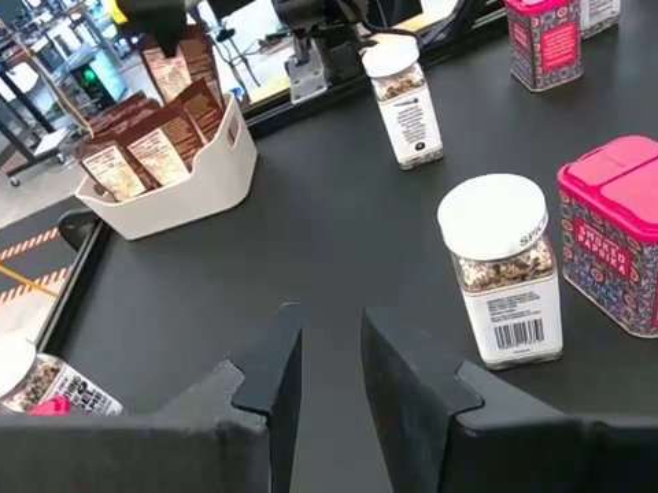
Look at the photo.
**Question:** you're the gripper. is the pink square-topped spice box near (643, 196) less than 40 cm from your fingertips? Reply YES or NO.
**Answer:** YES.

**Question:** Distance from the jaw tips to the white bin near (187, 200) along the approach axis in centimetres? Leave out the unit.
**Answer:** 38.6

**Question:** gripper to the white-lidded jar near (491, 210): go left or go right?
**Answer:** right

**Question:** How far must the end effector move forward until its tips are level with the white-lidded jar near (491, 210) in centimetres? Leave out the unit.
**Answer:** 9.5

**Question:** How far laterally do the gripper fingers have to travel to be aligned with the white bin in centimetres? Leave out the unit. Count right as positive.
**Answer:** -12.9

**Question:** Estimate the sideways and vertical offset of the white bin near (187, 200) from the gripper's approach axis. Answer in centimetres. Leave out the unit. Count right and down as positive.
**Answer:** (-12.9, 6.0)

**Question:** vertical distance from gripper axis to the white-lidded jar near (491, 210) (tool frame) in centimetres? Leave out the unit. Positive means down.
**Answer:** -0.5

